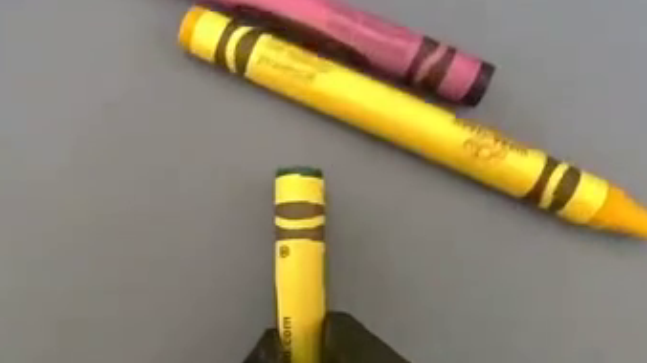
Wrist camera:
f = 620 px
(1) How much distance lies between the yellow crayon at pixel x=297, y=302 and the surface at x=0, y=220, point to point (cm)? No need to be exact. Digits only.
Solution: 6
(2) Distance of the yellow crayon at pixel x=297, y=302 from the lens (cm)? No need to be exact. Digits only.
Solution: 10
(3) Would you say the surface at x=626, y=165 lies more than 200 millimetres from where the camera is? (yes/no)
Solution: No
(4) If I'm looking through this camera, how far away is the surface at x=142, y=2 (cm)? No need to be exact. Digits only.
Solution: 12
